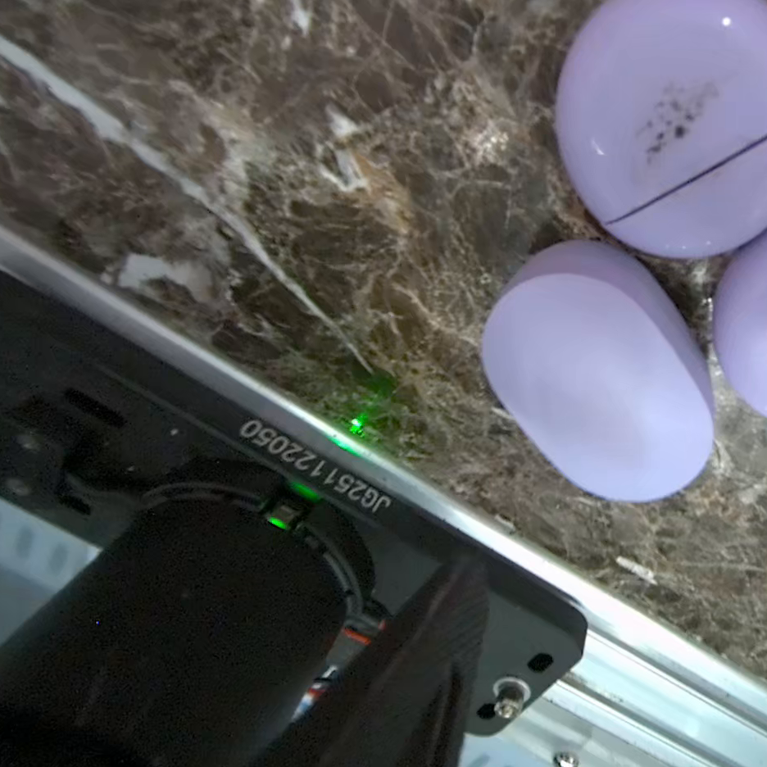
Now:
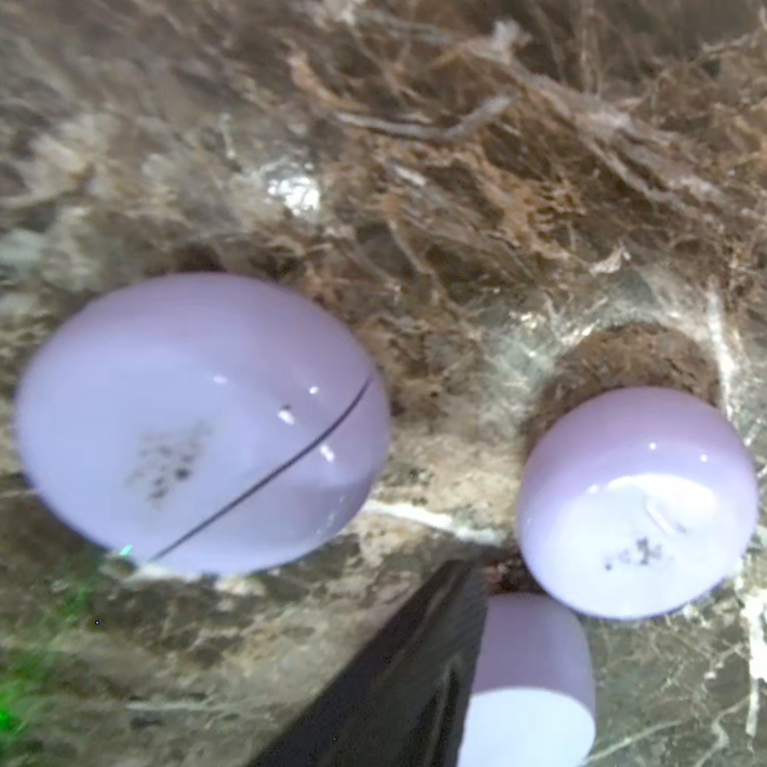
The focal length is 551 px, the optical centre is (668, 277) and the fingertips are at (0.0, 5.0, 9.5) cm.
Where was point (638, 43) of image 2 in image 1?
out of view
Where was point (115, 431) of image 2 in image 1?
[647, 78]
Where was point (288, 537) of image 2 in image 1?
[729, 220]
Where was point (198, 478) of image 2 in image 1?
[689, 139]
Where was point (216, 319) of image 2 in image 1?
[734, 2]
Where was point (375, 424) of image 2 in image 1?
out of view
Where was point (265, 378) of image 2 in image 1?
[765, 55]
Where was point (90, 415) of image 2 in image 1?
[631, 62]
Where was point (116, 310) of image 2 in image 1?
out of view
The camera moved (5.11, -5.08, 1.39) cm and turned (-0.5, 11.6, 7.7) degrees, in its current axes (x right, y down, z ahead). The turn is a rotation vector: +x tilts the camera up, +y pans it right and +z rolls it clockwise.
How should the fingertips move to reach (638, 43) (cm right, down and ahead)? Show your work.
In image 1: out of view, so can't triangulate
Estimated depth ≈ 8.9 cm
Right of the camera ≈ -0.5 cm
Down from the camera ≈ -3.5 cm
Offset = (right, down, depth) - fingertips = (-0.5, -3.5, 8.9) - (0.0, 5.0, 9.5) = (-0.5, -8.5, -0.6) cm
Between the fingers? no
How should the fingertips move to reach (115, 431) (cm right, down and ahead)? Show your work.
In image 1: (647, 78)
Lens distortion: small
With the camera's turn undone = (647, 78) rotated by (0.5, -11.6, -7.7) degrees = (505, 78)
Shift in x = 505 - 115 = 390 px
Pixels from centre = 505 - 668 = -163 px
Depth = (focal length * move right - pixels from centre * move ahead) / shift = (551 * 5.11 - (-163) * 1.39) / 390 = (2815.61 - (-226.57)) / 390 = 3042.18 / 390 = 7.8 cm
Right of the camera ≈ -7.9 cm
Down from the camera ≈ 2.0 cm
Offset = (right, down, depth) - fingertips = (-7.9, 2.0, 7.8) - (0.0, 5.0, 9.5) = (-7.9, -3.0, -1.7) cm
Between the fingers? no
